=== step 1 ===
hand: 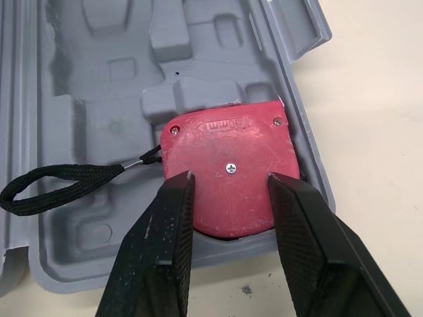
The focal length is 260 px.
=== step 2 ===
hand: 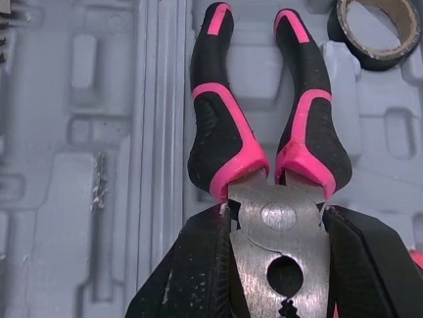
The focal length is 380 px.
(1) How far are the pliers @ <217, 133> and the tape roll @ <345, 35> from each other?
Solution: The 3D distance between the pliers @ <217, 133> and the tape roll @ <345, 35> comes to 92 mm.
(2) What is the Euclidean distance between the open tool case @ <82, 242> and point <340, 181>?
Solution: As the crow flies, the open tool case @ <82, 242> to point <340, 181> is 90 mm.
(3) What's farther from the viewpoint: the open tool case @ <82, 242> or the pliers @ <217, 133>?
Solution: Measured from the camera, the farther of the open tool case @ <82, 242> and the pliers @ <217, 133> is the open tool case.
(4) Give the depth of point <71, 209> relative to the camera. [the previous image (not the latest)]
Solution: As far as I can tell, point <71, 209> is 107 mm from the camera.
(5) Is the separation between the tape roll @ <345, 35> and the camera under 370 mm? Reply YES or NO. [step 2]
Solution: YES.
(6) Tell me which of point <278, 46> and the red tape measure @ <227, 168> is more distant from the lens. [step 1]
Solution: In terms of distance to the camera, between point <278, 46> and the red tape measure @ <227, 168> the larger belongs to point <278, 46>.
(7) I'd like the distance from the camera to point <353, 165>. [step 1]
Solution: From where the picture was taken, point <353, 165> is about 129 mm away.
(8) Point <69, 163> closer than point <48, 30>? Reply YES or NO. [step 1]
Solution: YES.
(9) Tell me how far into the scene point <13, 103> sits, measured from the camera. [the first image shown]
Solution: The estimated depth of point <13, 103> from the camera is 114 mm.
